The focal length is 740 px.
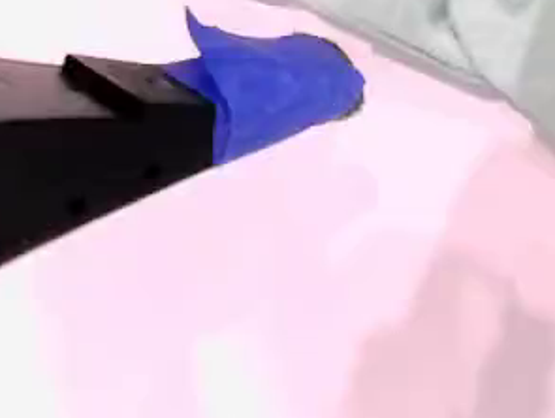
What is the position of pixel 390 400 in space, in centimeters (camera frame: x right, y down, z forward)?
(2.6, 4.3, 17.0)

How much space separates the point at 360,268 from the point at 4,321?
0.15m

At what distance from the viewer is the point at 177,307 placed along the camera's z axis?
0.22m

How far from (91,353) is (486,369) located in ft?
0.46

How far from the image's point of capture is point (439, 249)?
15.9 cm

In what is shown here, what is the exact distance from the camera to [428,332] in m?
0.16

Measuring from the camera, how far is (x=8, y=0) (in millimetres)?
255

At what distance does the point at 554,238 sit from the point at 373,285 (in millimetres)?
47

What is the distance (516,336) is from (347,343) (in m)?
0.04

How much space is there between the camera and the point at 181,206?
0.726 feet

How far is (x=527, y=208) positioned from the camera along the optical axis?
0.471ft

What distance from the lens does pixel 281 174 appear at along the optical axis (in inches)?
7.58

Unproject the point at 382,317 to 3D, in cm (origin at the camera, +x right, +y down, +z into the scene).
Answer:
(2.4, 2.5, 17.1)

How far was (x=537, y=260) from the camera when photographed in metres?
0.14

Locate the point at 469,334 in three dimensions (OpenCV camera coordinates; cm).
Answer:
(4.0, 2.6, 15.5)

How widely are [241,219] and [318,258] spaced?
0.03m

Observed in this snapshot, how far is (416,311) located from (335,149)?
43 mm

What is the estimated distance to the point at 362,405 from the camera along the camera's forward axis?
0.18 meters
